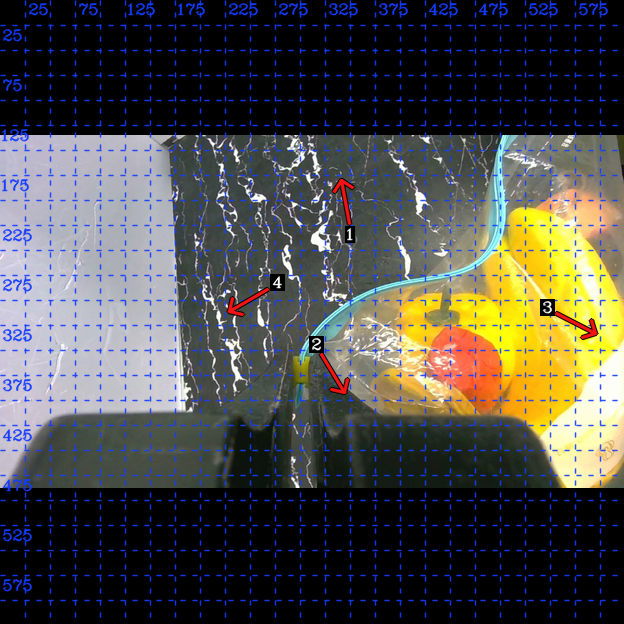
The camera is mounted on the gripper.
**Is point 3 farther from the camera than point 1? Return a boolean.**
False

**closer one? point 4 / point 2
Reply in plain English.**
From the camera's viewpoint, the closer of point 4 and point 2 is point 2.

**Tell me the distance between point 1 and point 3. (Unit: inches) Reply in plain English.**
The estimated distance from point 3 to point 1 is 13.4 inches.

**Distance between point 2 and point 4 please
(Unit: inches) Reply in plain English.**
From point 2 to point 4 it is 15.1 inches.

